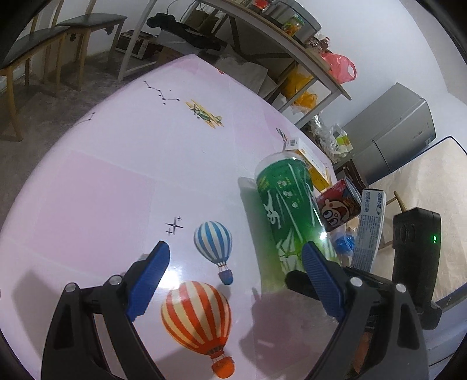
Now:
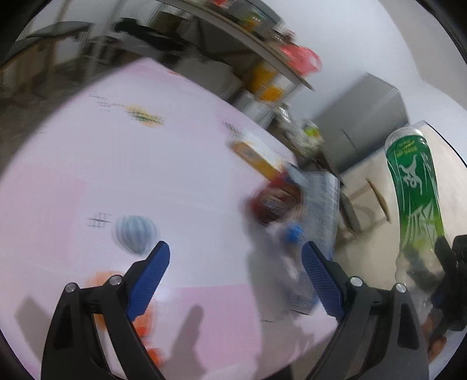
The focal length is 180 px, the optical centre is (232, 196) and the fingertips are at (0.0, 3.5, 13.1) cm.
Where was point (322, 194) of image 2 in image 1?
[376, 209]
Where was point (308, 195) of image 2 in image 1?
[363, 209]
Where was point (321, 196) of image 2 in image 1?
[375, 211]
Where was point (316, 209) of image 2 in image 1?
[369, 222]
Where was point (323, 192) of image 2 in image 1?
[376, 207]
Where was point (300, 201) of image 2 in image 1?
[353, 213]
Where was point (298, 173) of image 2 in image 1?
[352, 187]
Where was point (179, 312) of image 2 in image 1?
[248, 320]
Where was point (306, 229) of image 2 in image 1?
[360, 241]
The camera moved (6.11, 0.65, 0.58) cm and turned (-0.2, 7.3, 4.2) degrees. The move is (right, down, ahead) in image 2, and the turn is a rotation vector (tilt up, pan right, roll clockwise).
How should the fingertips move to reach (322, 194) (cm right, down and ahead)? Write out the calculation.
Match in image 1: (376, 209)
Lens distortion: too large to triangulate
Depth by eye ≈ 21.2 cm
Right of the camera ≈ 11.6 cm
Down from the camera ≈ -0.2 cm
From the fingertips = (right, down, depth) − fingertips = (11.6, -0.2, 21.2) − (0.0, 3.5, 13.1) = (11.6, -3.7, 8.1) cm
Between the fingers? no
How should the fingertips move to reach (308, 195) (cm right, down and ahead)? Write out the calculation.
Match in image 1: (363, 209)
Lens distortion: too large to triangulate
Depth by eye ≈ 22.5 cm
Right of the camera ≈ 10.1 cm
Down from the camera ≈ 0.0 cm
From the fingertips = (right, down, depth) − fingertips = (10.1, 0.0, 22.5) − (0.0, 3.5, 13.1) = (10.1, -3.5, 9.4) cm
Between the fingers? no
